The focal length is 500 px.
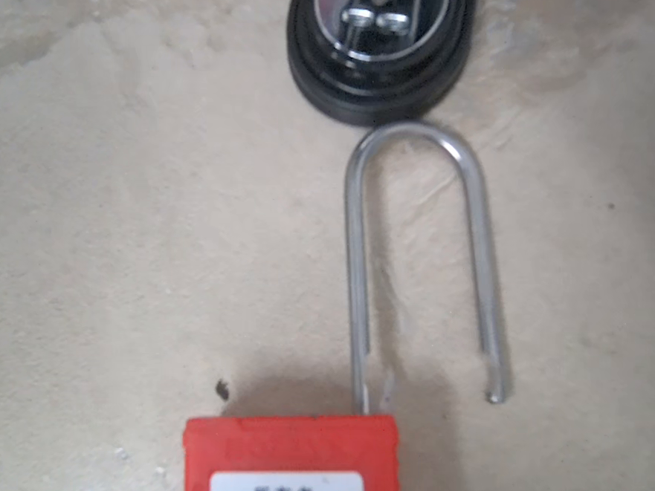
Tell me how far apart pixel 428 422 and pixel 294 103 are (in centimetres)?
7.4

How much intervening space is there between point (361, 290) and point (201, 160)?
48 mm

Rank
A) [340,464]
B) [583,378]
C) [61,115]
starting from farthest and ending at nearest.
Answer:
1. [61,115]
2. [583,378]
3. [340,464]

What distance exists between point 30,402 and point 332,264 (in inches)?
3.02

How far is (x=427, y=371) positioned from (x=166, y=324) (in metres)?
0.059

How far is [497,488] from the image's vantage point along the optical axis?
3.90 inches

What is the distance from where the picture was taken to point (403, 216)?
0.374 ft

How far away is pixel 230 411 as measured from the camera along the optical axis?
107 mm

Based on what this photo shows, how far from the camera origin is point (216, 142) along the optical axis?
12.2 centimetres

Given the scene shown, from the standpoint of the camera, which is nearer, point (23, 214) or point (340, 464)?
point (340, 464)

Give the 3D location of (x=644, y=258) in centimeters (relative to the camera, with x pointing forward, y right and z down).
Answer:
(10.8, 6.5, 0.3)

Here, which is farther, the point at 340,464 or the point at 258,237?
the point at 258,237

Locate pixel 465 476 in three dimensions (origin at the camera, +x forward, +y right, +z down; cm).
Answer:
(10.0, 2.8, 4.4)

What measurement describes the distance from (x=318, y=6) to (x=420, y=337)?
7.1 centimetres

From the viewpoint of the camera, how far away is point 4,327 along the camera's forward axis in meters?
0.115

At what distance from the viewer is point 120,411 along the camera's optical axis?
108 millimetres

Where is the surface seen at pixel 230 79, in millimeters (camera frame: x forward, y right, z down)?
(126, -24, -38)

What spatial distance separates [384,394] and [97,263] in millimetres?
73

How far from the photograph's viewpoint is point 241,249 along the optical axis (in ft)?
0.378

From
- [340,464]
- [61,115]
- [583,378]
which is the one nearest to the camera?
[340,464]

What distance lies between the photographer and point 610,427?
0.101 metres

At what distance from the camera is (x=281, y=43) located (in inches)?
5.00

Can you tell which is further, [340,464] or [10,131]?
[10,131]
